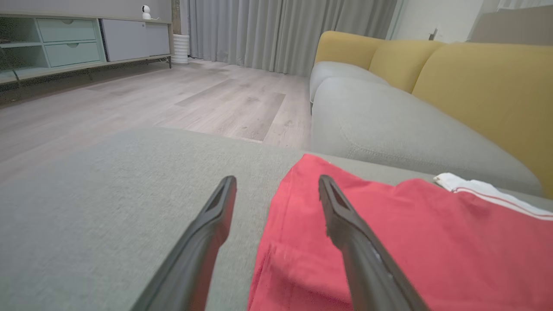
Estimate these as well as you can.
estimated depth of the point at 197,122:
51 in.
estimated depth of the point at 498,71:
30 in.
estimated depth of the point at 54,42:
51 in.
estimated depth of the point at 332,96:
39 in.
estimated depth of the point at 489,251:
7 in.
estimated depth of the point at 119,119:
47 in.
